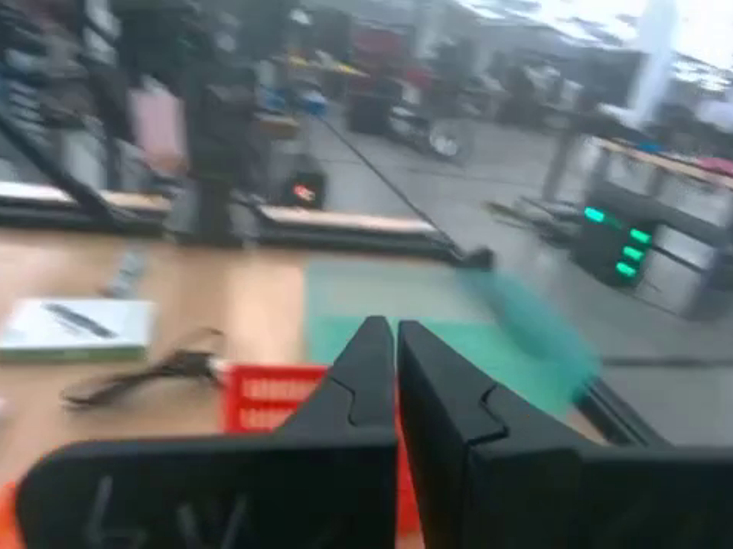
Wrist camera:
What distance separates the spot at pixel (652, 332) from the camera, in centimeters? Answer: 303.6 cm
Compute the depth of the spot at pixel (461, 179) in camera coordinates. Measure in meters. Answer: 4.591 m
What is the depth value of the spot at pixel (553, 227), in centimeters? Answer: 439.2 cm
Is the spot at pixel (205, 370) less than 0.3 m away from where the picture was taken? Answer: no
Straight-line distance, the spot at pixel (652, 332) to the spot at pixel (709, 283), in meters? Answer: 0.770 m
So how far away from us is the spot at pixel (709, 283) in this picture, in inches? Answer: 134.4 in
